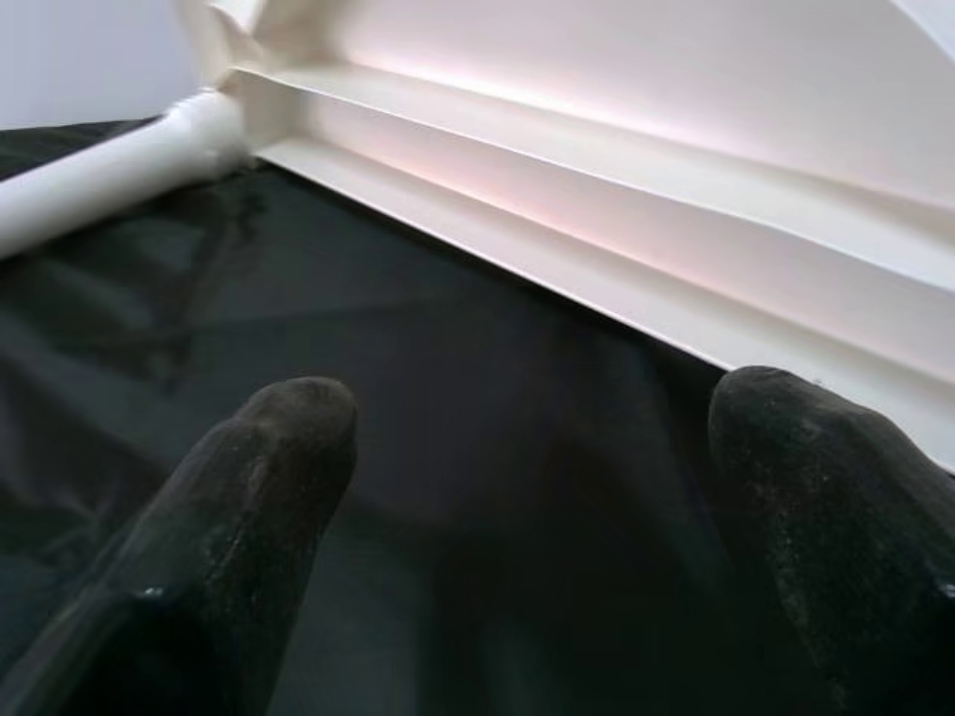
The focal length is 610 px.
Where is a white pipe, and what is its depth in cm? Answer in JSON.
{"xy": [197, 142], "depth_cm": 35.6}
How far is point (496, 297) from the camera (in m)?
0.264
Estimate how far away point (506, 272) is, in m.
0.276
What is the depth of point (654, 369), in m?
0.223
